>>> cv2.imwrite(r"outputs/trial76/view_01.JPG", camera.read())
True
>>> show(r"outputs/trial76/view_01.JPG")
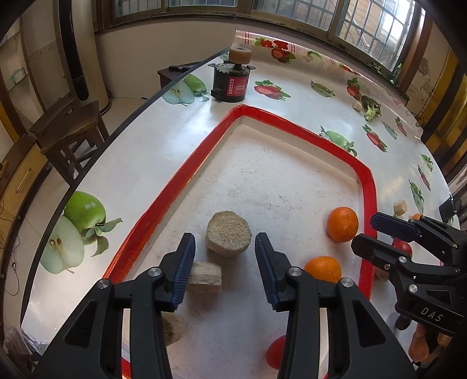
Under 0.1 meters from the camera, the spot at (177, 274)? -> yes
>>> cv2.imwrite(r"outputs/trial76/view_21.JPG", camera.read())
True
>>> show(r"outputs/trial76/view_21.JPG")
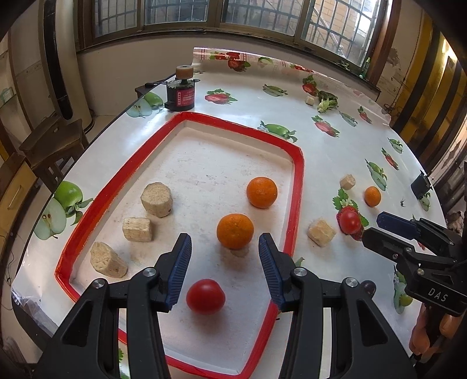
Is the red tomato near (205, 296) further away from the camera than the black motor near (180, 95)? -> no
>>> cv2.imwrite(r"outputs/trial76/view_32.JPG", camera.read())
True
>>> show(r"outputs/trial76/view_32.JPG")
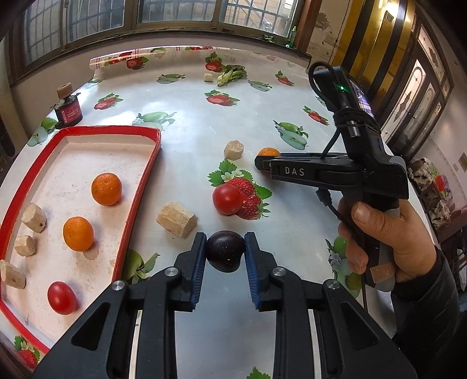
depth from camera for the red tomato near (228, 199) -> approximately 0.181 meters
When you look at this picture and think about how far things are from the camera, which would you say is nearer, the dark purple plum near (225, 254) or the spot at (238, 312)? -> the dark purple plum near (225, 254)
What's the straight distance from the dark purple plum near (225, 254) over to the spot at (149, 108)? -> approximately 0.323 meters
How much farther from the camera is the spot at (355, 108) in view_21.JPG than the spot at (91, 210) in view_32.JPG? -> 0.353 meters
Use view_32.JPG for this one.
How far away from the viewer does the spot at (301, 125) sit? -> approximately 0.359 meters
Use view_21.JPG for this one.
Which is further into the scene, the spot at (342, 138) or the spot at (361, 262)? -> the spot at (342, 138)
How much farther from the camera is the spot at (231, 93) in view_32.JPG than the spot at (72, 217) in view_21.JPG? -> 0.233 meters
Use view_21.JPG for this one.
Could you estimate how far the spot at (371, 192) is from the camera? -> approximately 0.232 meters
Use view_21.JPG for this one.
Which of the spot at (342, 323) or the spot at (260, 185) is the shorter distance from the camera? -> the spot at (342, 323)
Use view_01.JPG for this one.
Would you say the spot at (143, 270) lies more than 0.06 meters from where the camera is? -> yes
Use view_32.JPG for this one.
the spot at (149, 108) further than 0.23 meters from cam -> yes
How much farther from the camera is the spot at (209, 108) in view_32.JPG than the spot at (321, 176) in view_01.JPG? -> 0.130 meters
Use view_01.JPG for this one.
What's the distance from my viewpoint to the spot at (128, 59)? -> approximately 1.138 meters
